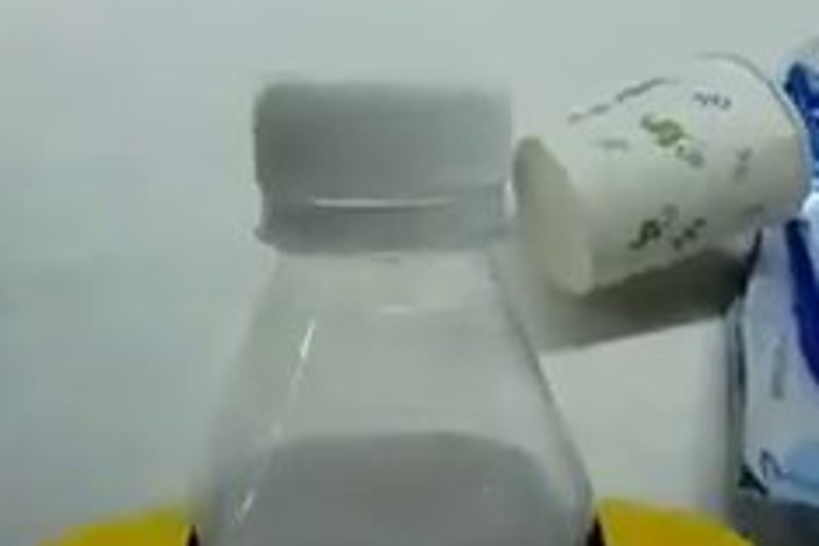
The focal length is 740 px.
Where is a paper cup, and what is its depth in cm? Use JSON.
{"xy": [687, 162], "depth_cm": 21.0}
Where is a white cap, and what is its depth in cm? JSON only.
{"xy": [365, 169], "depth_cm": 7.4}
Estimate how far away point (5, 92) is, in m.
0.28
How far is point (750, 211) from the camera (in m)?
0.22
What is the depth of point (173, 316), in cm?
23.0
